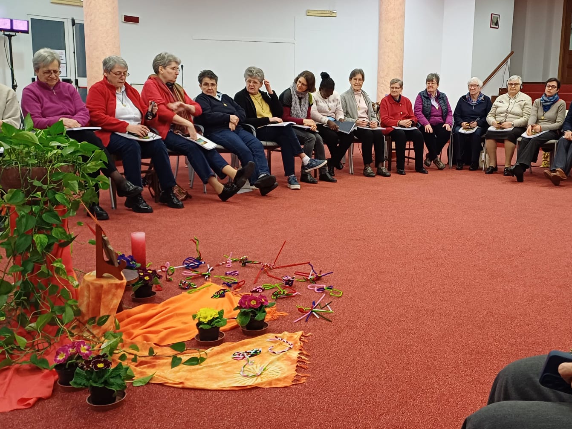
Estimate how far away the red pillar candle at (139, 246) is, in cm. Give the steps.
Edge pixels: (140, 231), (141, 266)
Actual span ~ 16.7 cm
Span in pixels = sqrt((141 - 140)**2 + (266 - 231)**2) = 35 px
Focal length ~ 590 px
Distance = focal length * actual span / span in pixels = 590 * 16.7 / 35 = 281.5 cm
